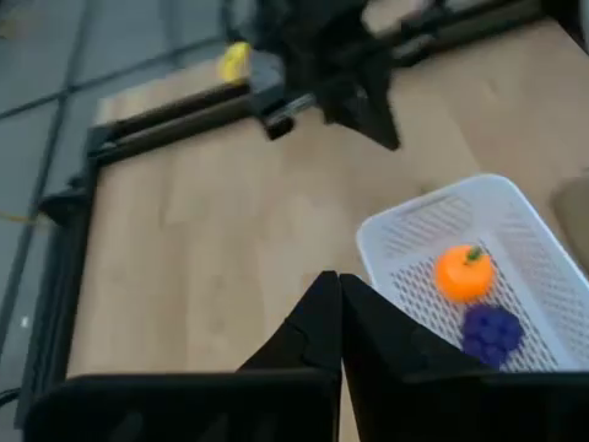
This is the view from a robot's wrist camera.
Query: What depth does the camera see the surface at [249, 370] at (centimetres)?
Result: Around 6 centimetres.
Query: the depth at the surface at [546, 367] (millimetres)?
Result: Around 337 millimetres.
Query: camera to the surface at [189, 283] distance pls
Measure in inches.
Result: Around 19 inches.
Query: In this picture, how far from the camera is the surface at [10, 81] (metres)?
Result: Around 2.82 metres.
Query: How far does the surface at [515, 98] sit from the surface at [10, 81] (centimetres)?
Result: Around 335 centimetres.
